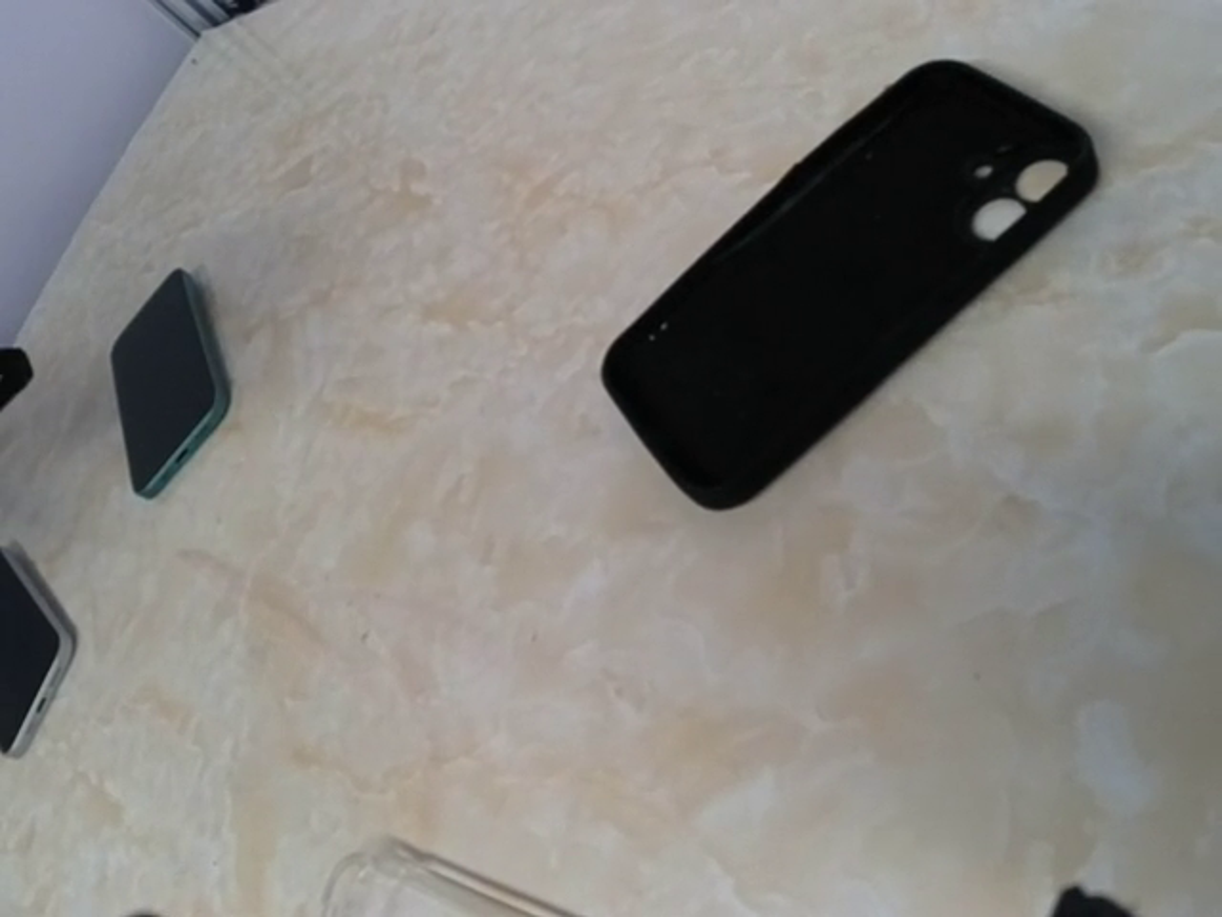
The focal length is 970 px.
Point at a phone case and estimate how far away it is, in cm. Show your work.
Pixel: (860, 256)
Edge pixels: (649, 447), (1030, 100)
Span in pixels = √((1030 − 649)² + (447 − 100)²) = 515 px
True span ≈ 15.2 cm
Distance from the camera = focal length × true span ÷ span in pixels = 970 × 15.2 ÷ 515 = 28.6 cm
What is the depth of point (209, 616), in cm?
38.7
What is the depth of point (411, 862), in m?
0.28
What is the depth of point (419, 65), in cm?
50.1
